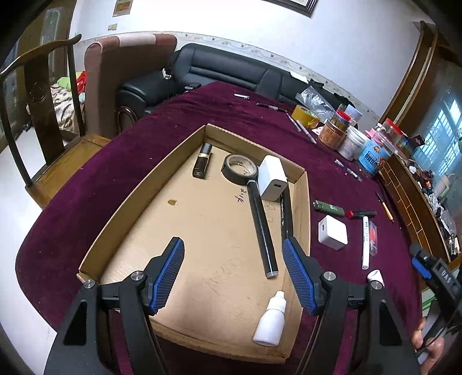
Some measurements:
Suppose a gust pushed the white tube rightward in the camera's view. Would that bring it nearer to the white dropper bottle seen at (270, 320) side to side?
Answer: no
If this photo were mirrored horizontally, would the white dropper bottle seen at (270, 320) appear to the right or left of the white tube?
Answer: right
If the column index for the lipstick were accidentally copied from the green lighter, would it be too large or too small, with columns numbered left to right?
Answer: too large
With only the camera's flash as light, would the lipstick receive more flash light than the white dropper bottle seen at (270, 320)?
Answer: no
